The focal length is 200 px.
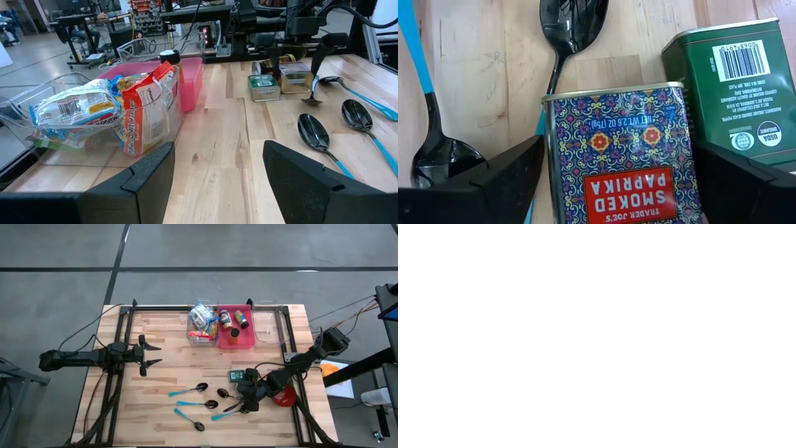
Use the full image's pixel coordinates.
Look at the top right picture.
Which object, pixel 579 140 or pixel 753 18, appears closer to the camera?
pixel 579 140

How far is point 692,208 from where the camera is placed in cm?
8.4

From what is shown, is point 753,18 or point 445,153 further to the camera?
point 753,18

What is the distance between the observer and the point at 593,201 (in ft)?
0.269

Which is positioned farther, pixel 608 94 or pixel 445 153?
pixel 445 153

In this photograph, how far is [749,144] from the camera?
0.302 ft

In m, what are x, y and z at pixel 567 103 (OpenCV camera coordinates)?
(-0.012, -0.004, 0.085)

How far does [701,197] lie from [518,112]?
11.4 centimetres

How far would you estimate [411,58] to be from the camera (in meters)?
0.133

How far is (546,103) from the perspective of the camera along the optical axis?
0.086 m

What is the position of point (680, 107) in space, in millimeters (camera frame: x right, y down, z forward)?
(36, -2, 87)

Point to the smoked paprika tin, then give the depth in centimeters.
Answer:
[629, 156], 8.4 centimeters

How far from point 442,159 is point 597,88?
100 millimetres

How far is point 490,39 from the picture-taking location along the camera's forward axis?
13.6 cm

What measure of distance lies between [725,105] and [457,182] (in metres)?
0.110

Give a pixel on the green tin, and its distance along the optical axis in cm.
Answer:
(728,82), 9.4 cm

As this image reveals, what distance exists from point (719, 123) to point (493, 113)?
0.130 m

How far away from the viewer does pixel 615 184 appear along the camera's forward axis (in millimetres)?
83

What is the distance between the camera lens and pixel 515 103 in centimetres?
13.4
